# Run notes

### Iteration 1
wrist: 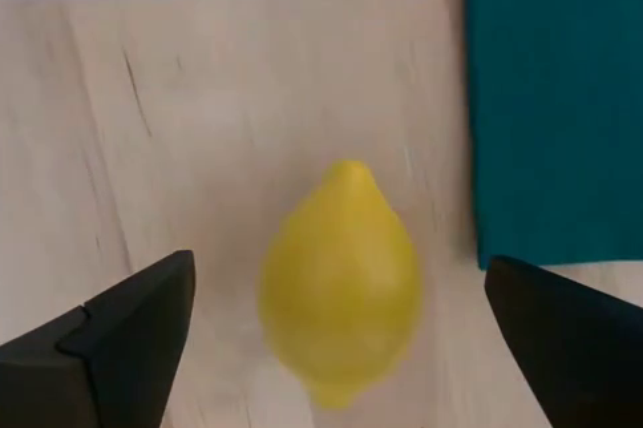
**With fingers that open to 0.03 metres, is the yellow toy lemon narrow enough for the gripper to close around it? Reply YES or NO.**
NO

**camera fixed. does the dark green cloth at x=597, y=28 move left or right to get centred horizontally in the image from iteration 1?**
left


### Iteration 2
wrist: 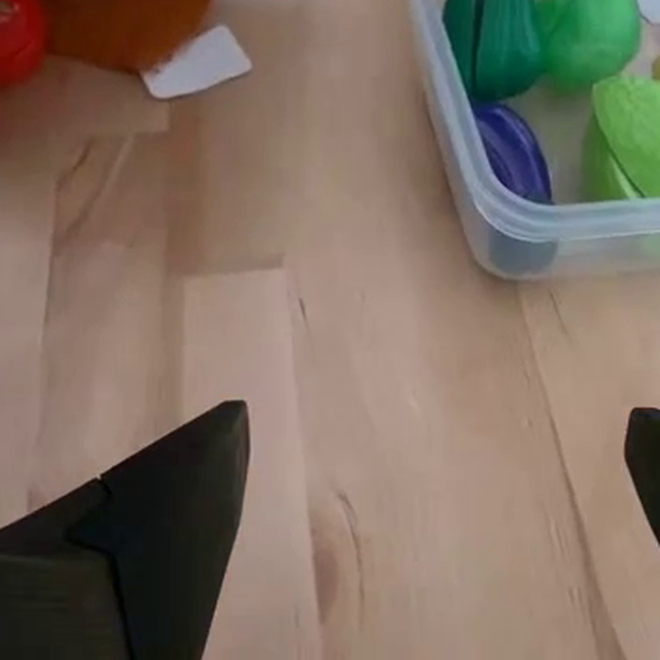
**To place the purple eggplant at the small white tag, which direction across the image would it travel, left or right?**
left

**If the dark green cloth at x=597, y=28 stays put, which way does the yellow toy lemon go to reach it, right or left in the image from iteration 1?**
right

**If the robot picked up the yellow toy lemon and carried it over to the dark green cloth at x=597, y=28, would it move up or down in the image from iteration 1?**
up

